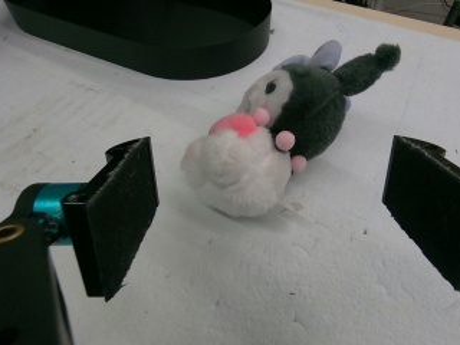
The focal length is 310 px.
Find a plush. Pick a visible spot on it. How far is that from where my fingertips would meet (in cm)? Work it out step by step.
Where the fingertips would meet: at (270, 190), depth ≈ 11.2 cm
Plush: at (259, 145), depth ≈ 15.5 cm
Forward = object depth − fingertip depth = 15.5 − 11.2 = 4.3 cm
Right of the fingertips ≈ -0.2 cm
Down from the fingertips ≈ -2.0 cm
Straight-line distance = √(forward² + right² + down²) = √(4.3² + (-0.2)² + (-2.0)²) = 4.7 cm
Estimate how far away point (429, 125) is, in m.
0.232
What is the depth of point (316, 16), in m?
0.341
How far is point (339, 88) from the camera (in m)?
0.171
